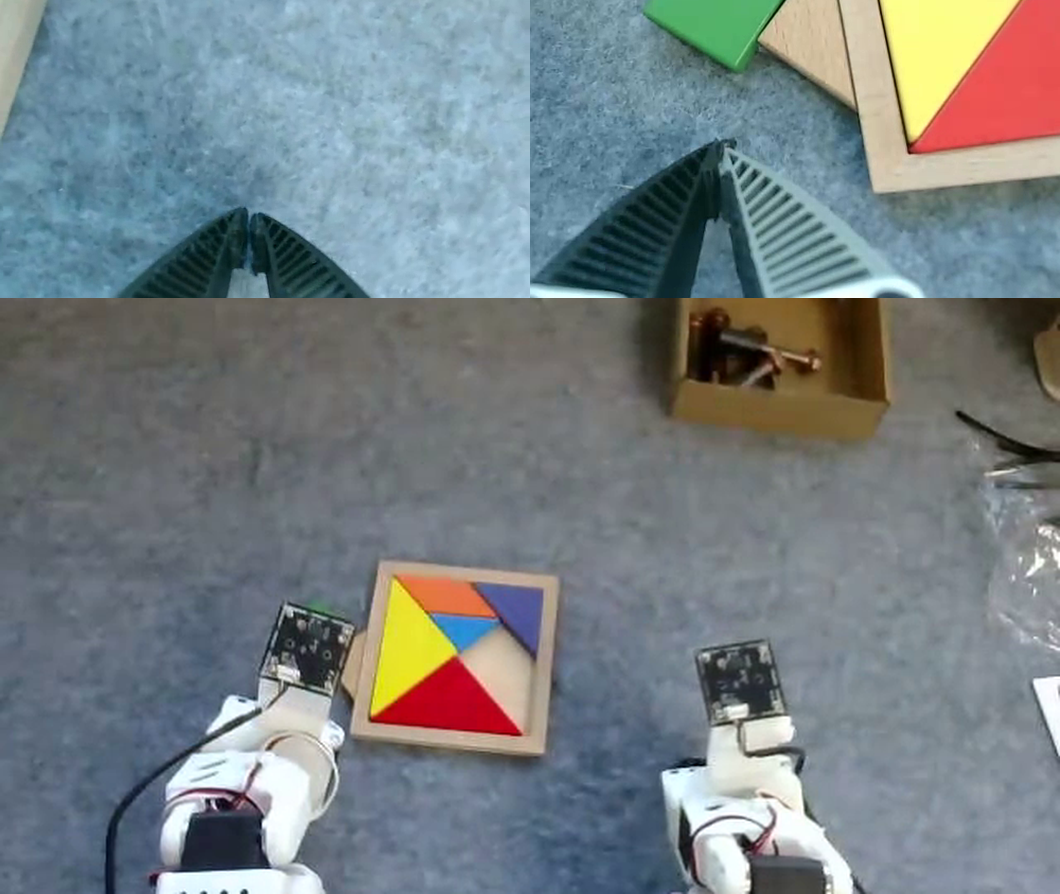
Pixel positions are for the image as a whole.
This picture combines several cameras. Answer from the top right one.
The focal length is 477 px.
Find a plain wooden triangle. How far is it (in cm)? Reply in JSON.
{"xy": [817, 32], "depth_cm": 13.3}
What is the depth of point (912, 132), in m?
0.121
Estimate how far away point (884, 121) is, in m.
0.124
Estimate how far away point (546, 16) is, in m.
0.169
